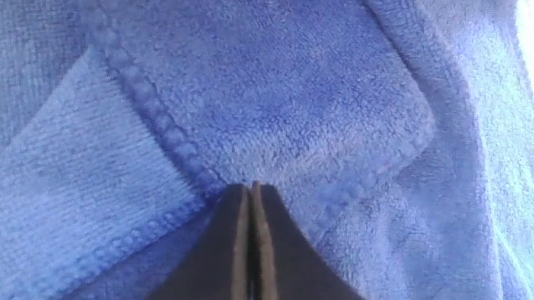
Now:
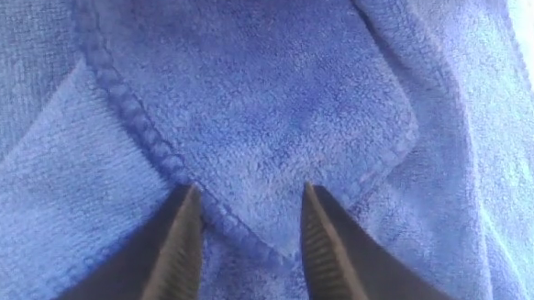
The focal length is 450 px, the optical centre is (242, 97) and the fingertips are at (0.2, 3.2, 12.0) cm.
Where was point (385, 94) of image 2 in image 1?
[403, 87]
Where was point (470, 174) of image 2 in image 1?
[480, 177]
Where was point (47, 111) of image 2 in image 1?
[58, 91]
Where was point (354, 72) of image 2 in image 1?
[370, 66]
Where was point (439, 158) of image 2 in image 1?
[449, 159]
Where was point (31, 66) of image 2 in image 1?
[42, 47]
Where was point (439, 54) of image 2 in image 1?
[448, 53]
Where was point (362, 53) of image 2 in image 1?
[377, 48]
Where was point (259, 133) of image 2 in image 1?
[275, 120]
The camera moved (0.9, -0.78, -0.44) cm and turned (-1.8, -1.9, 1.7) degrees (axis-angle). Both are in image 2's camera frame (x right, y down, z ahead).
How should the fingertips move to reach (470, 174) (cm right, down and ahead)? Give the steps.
Same point in image 1: (480, 177)
Lens distortion: small
Without the rotation = (480, 177) rotated by (1.8, 1.9, -1.7) degrees = (500, 156)
Shift in x = 500 - 470 = 30 px
Pixels from centre = 500 - 242 = 258 px
Depth = (focal length * move right - pixels from centre * move ahead) / shift = (450 * 0.9 - 258 * (-0.44)) / 30 = (405 - (-113.52)) / 30 = 518.52 / 30 = 17.3 cm
Right of the camera: about 8.6 cm
Down from the camera: about 2.9 cm
From the fingertips = (right, down, depth) - fingertips = (8.6, 2.9, 17.3) - (0.2, 3.2, 12.0) = (8.4, -0.3, 5.3) cm
Between the fingers? no
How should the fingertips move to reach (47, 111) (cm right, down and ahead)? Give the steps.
Same point in image 1: (58, 91)
Lens distortion: small
Without the rotation = (58, 91) rotated by (1.8, 1.9, -1.7) degrees = (75, 82)
Shift in y = 82 - 111 = -29 px
Pixels from centre = 82 - 97 = -15 px
Depth = (focal length * move down - pixels from centre * move ahead) / shift = (450 * (-0.78) - (-15) * (-0.44)) / (-29) = (-351 - 6.6) / (-29) = -357.6 / (-29) = 12.3 cm
Right of the camera = (x - centre x) * depth / focal length = (47 - 242) * 12.3 / 450 = -5.3 cm
Down from the camera = (y - centre y) * depth / focal length = (111 - 97) * 12.3 / 450 = 0.4 cm
From the fingertips = (right, down, depth) - fingertips = (-5.3, 0.4, 12.3) - (0.2, 3.2, 12.0) = (-5.5, -2.8, 0.3) cm
Between the fingers? no
